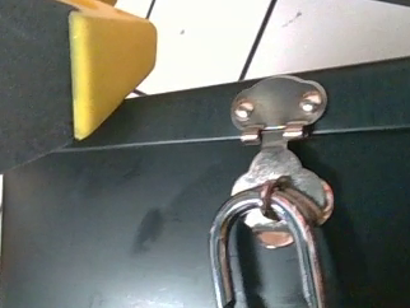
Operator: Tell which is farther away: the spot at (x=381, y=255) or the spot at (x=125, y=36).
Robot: The spot at (x=125, y=36).
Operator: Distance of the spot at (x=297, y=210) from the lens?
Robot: 10.9 centimetres.
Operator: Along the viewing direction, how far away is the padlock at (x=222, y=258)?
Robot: 11.8 centimetres.
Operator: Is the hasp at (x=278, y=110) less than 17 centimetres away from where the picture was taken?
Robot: Yes.
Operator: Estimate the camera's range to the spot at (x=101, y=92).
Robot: 13.5 centimetres.
